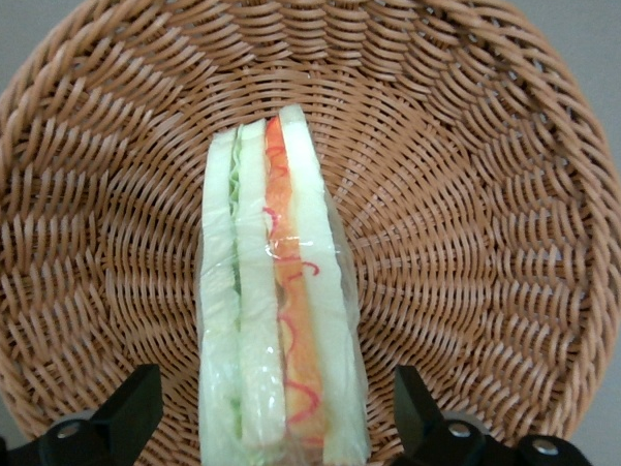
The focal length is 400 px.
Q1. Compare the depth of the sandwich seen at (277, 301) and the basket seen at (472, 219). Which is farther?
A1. basket

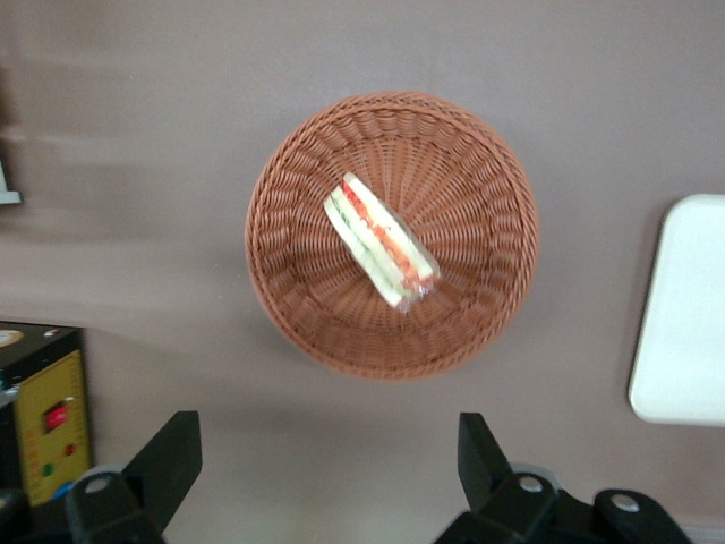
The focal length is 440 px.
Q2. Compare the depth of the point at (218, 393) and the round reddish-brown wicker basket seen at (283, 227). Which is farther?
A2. point at (218, 393)

